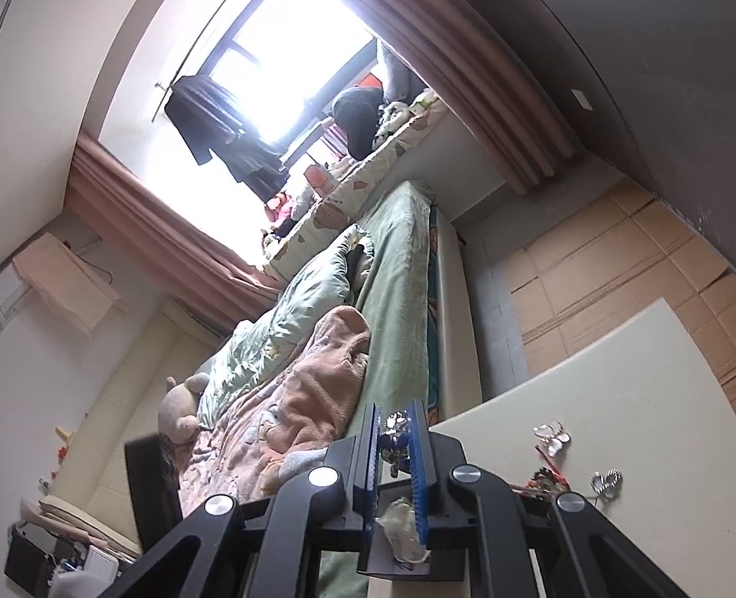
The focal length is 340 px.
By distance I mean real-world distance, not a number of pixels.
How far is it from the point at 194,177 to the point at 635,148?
8.997 ft

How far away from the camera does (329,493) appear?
7.0 centimetres

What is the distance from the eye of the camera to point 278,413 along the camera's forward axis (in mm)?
692

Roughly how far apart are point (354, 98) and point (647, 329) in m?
2.054

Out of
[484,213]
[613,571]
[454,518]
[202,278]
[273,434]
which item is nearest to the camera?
[613,571]

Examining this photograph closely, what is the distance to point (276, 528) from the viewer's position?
0.057 m

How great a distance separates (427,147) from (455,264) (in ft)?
2.230

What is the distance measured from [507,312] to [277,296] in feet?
4.902

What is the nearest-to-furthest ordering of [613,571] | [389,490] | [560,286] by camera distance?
[613,571] → [389,490] → [560,286]

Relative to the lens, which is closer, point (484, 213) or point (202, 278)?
point (484, 213)

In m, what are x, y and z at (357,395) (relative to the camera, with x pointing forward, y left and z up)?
(0.653, 0.021, -0.189)

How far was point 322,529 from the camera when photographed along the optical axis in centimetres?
6.3

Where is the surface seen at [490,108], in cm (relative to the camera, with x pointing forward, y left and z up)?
(128.5, -52.8, 86.3)

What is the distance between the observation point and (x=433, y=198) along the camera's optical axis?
1633 mm

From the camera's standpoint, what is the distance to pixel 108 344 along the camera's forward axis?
1938mm

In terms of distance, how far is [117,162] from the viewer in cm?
178.9

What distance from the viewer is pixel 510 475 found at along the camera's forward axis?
0.306 meters

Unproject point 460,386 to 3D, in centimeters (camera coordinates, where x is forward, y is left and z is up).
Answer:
(78.9, -22.3, -21.2)

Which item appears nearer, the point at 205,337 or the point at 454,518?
the point at 454,518

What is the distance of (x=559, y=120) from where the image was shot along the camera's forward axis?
1.286 meters

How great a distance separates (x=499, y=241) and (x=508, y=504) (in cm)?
157.3

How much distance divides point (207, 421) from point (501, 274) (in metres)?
1.438
